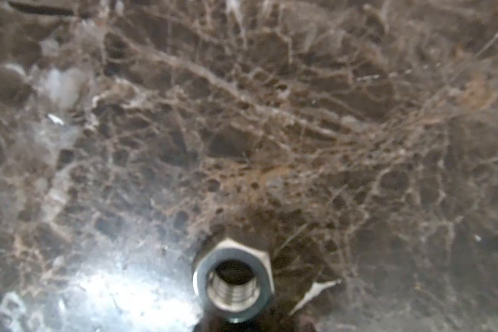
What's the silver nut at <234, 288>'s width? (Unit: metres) about 0.022 m
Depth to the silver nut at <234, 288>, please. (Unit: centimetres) about 9.2 cm
